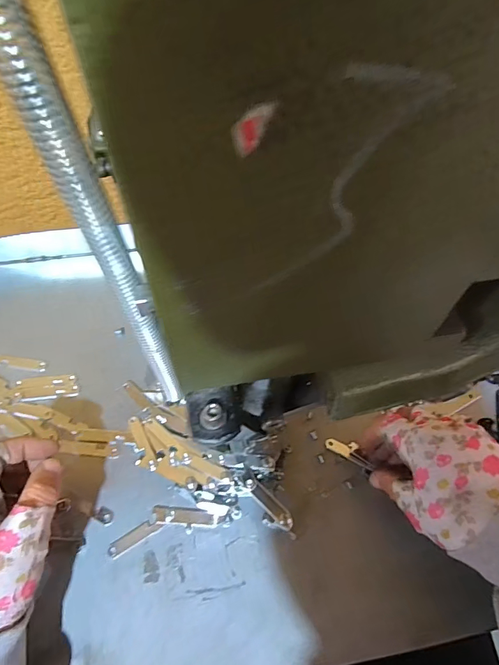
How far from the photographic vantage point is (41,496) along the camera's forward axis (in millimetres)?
250

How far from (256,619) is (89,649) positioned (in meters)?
0.114

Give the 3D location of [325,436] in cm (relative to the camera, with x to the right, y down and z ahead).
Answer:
(6.6, 9.1, 35.8)

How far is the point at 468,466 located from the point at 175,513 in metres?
0.213

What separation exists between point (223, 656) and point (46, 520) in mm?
153

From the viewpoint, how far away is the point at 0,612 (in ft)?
0.712

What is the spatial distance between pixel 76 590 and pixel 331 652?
0.183 m

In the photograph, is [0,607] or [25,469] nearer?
[0,607]

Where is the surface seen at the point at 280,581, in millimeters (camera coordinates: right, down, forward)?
(23, 182, 302)

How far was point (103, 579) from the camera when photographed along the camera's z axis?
0.982 feet

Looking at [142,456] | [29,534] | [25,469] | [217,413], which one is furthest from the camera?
[142,456]

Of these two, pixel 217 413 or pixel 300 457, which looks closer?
pixel 217 413

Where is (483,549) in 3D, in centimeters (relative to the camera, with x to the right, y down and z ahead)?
(13.6, 12.6, 23.9)

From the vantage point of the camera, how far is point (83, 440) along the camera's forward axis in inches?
13.78

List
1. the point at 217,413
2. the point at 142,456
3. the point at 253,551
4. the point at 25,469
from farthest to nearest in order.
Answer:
the point at 142,456 > the point at 253,551 > the point at 25,469 > the point at 217,413

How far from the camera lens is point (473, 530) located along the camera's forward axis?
0.244 metres

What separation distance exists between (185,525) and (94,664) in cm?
10.0

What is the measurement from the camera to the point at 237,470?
0.325 m

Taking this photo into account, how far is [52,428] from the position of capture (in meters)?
0.354

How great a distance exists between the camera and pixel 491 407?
0.372m

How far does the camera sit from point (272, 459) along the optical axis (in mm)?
328

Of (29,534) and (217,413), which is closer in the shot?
(217,413)

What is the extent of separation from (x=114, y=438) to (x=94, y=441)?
17mm
